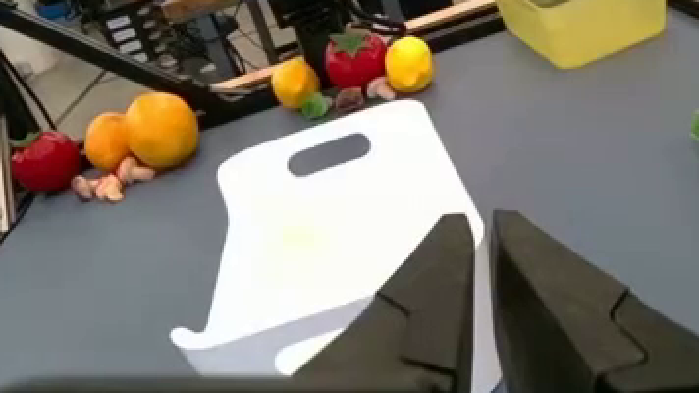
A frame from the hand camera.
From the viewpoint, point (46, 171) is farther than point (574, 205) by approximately 31.3 cm.
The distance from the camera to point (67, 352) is 42.1 cm.
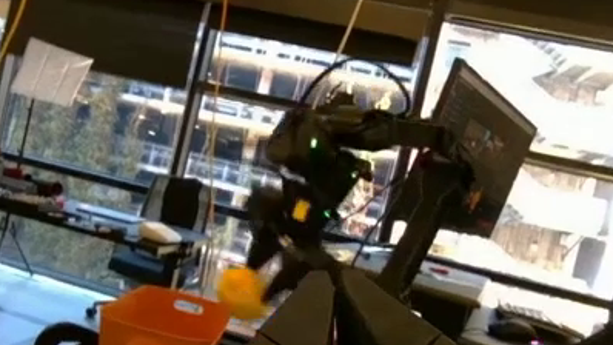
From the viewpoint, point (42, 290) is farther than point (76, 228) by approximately 123.8 cm.
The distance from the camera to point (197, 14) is 337.9 cm.
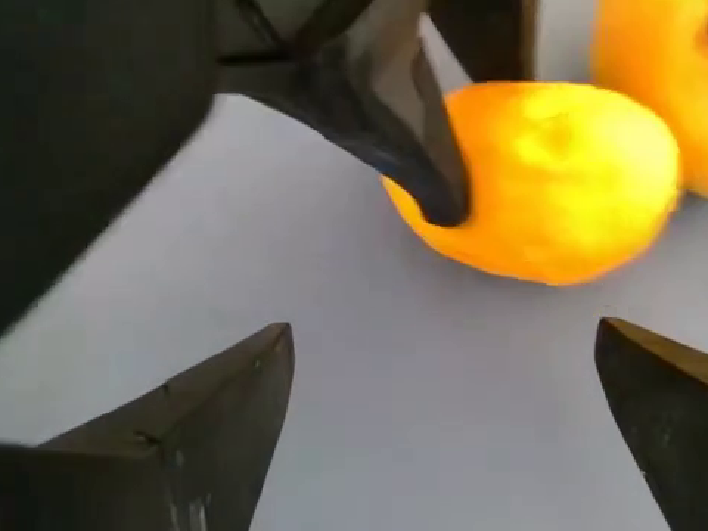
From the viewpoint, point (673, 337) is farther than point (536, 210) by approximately 3.3 cm.
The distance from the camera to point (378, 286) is 15.6 cm.
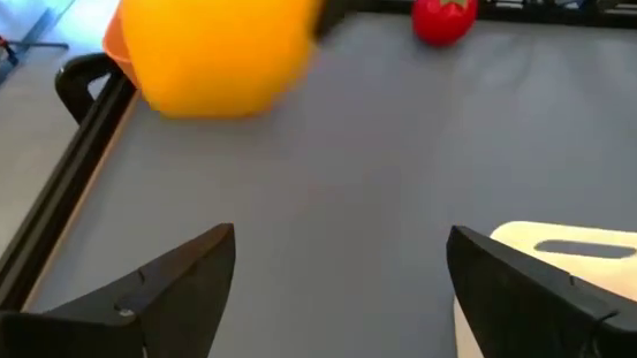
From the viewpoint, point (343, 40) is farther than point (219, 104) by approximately 29.8 cm.
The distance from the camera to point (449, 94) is 38.2 cm.
